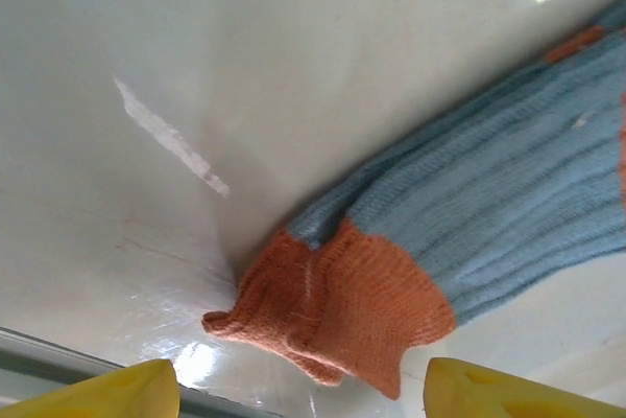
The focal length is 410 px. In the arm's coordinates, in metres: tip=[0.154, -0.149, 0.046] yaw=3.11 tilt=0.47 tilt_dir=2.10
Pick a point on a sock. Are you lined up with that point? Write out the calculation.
Sock: at (502, 194)
Going straight down, the gripper lands at: (279, 309)
Gap right in the picture ≈ 0.059 m
Gap up in the picture ≈ 0.021 m
Picture right, in the arm's axes = (cos(yaw), sin(yaw)) = (cos(3.11), sin(3.11)) = (-1.000, 0.032)
Picture up, in the arm's axes = (-sin(yaw), cos(yaw)) = (-0.032, -1.000)
Move = gap right · picture right + gap up · picture up = 0.059 · (-1.000, 0.032) + 0.021 · (-0.032, -1.000) = (-0.060, -0.019) m
Target = tip + move = (0.154, -0.149) + (-0.060, -0.019) = (0.094, -0.168) m
Length of the move = √((-0.060)² + (-0.019)²) = 0.063 m
Lined up (within 0.02 m)? 0.063 ≥ 0.02, so no
